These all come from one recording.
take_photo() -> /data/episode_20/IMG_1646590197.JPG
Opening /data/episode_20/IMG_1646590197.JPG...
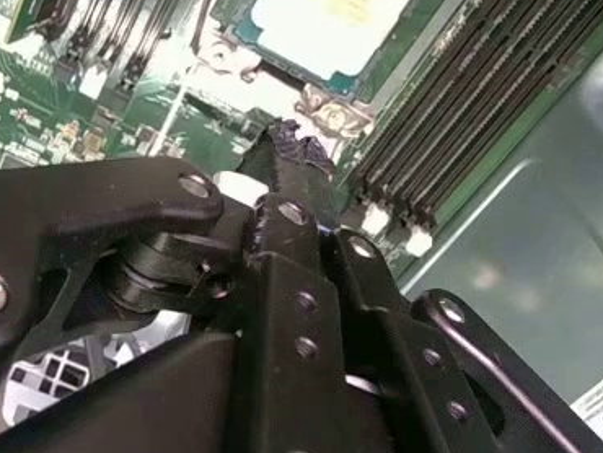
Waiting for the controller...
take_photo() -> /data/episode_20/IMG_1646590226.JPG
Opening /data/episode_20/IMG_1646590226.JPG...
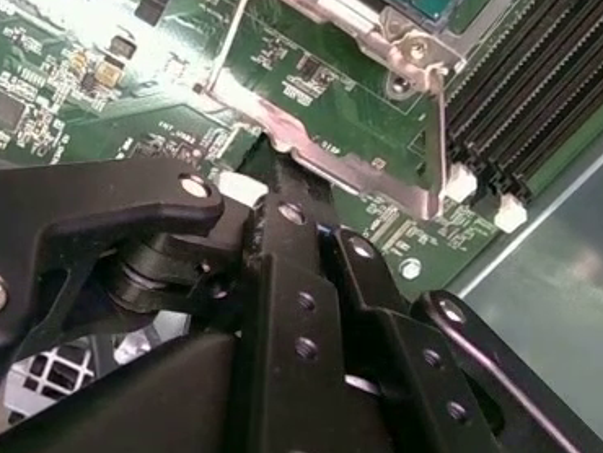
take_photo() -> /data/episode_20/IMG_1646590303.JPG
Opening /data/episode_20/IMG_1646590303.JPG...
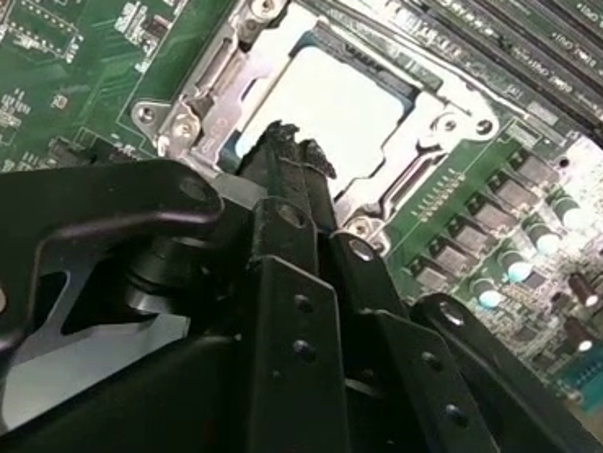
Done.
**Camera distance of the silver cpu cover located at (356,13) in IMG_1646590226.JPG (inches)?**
The estimated depth of the silver cpu cover located at (356,13) in IMG_1646590226.JPG from the camera is 7.1 inches.

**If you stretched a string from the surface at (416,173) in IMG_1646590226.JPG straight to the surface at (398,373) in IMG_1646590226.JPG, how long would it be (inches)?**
The distance of the surface at (416,173) in IMG_1646590226.JPG from the surface at (398,373) in IMG_1646590226.JPG is about 5.2 inches.

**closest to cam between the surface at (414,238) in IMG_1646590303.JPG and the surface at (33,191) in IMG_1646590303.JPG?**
Out of the surface at (414,238) in IMG_1646590303.JPG and the surface at (33,191) in IMG_1646590303.JPG, closest to the camera is the surface at (33,191) in IMG_1646590303.JPG.

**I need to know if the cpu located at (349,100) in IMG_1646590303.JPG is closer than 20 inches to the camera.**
Yes.

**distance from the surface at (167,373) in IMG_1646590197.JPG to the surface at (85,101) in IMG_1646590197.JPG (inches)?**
Going straight from the surface at (167,373) in IMG_1646590197.JPG to the surface at (85,101) in IMG_1646590197.JPG covers 7.2 inches.

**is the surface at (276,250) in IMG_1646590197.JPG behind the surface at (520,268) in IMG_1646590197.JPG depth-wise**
No.

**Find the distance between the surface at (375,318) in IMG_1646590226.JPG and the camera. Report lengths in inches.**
The surface at (375,318) in IMG_1646590226.JPG has a depth from the camera of 4.1 inches.

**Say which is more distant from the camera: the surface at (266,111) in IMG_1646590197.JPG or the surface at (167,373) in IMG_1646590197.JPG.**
Given the surface at (266,111) in IMG_1646590197.JPG and the surface at (167,373) in IMG_1646590197.JPG, the farther one from the lens is the surface at (266,111) in IMG_1646590197.JPG.

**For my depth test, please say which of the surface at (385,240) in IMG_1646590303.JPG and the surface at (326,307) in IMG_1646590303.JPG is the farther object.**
Of the surface at (385,240) in IMG_1646590303.JPG and the surface at (326,307) in IMG_1646590303.JPG, the one sitting further away is the surface at (385,240) in IMG_1646590303.JPG.

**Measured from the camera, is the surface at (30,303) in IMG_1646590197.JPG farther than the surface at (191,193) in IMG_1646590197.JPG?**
No.

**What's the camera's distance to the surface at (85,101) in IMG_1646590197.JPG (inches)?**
The depth of the surface at (85,101) in IMG_1646590197.JPG is 9.2 inches.

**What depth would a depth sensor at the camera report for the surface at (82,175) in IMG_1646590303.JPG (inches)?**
Along the camera's viewing axis, the surface at (82,175) in IMG_1646590303.JPG is 3.8 inches out.

